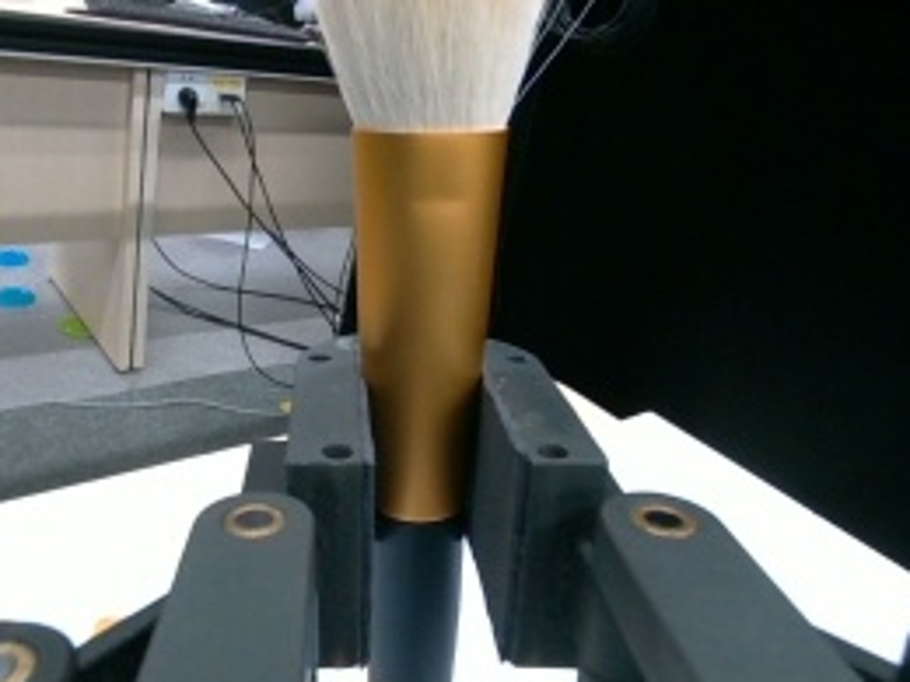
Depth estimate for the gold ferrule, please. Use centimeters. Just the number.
8.5
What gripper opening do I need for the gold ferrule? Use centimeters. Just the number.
1.6
